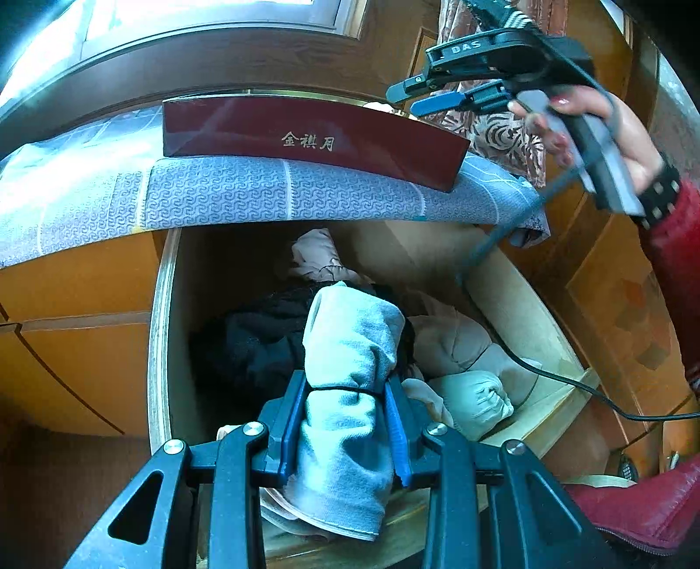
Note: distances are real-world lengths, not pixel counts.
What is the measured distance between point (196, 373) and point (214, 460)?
99mm

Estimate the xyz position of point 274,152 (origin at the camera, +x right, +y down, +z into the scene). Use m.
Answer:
(-0.054, -0.116, 0.176)

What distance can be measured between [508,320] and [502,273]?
0.049m

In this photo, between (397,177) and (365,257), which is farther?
(365,257)

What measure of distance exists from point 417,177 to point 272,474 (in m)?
0.222

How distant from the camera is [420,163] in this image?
7.67 inches

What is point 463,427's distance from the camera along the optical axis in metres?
0.187

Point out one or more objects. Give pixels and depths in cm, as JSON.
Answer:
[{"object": "open drawer", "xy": [516, 284], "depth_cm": 23.5}]

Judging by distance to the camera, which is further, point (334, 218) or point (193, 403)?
point (334, 218)

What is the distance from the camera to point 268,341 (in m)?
0.153

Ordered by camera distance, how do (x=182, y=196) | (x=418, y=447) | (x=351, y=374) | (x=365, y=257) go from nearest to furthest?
(x=418, y=447), (x=351, y=374), (x=182, y=196), (x=365, y=257)

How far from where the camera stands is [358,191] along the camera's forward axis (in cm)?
18.4

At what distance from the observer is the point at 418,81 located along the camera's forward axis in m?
0.161

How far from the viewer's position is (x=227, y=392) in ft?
0.492

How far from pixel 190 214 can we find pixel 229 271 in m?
0.138

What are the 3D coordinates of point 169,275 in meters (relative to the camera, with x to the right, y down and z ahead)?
(-0.106, -0.019, 0.138)

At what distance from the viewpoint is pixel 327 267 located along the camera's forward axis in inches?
10.83

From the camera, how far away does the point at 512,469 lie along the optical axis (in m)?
0.055
